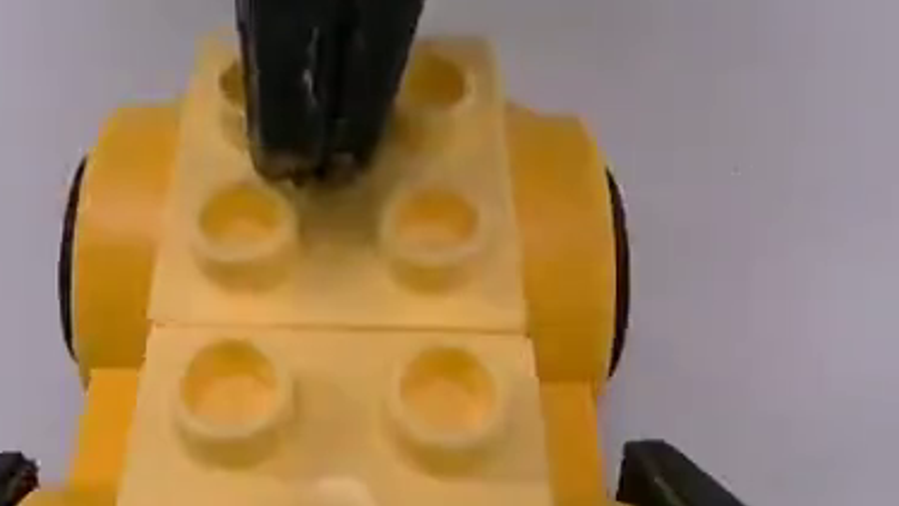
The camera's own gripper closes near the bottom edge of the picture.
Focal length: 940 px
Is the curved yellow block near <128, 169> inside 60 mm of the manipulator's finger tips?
Yep
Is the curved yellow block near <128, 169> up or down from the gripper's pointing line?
Up
